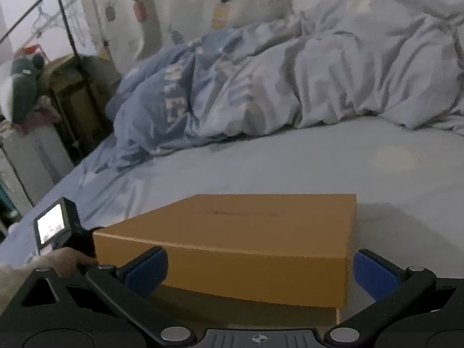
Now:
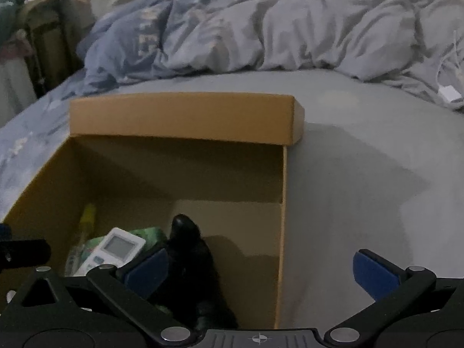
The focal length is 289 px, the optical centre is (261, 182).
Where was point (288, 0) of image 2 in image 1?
[318, 41]
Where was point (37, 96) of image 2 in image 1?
[72, 161]
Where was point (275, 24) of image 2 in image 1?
[309, 72]
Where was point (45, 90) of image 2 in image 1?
[81, 153]
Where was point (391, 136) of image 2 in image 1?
[451, 208]
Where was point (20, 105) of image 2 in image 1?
[57, 171]
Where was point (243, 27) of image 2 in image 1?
[275, 81]
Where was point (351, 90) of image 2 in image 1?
[401, 144]
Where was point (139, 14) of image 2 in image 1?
[162, 75]
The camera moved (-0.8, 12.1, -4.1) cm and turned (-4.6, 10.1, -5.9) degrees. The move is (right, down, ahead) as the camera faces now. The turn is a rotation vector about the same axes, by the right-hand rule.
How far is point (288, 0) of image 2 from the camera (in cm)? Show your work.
Match in image 1: (318, 41)
Lens distortion: too large to triangulate
Estimated depth ≈ 80.3 cm
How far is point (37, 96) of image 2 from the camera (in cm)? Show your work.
Match in image 1: (72, 161)
Lens distortion: too large to triangulate
Estimated depth ≈ 108.0 cm
